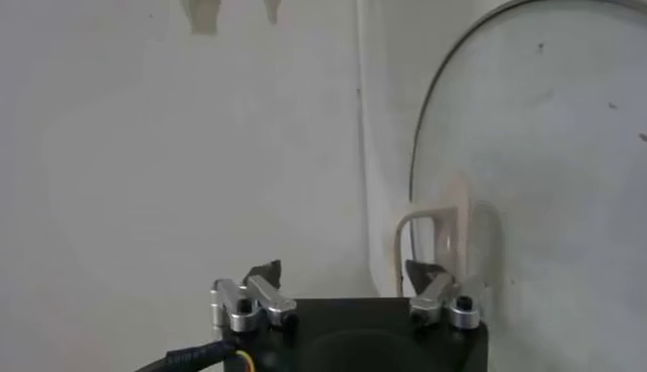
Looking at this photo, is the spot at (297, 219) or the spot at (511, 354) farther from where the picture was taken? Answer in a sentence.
Of the spot at (297, 219) and the spot at (511, 354), the more distant from the viewpoint is the spot at (297, 219).
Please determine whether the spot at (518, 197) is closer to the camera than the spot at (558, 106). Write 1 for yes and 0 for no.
0
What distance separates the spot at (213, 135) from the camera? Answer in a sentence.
The distance between the lens and the spot at (213, 135) is 55.6 centimetres.
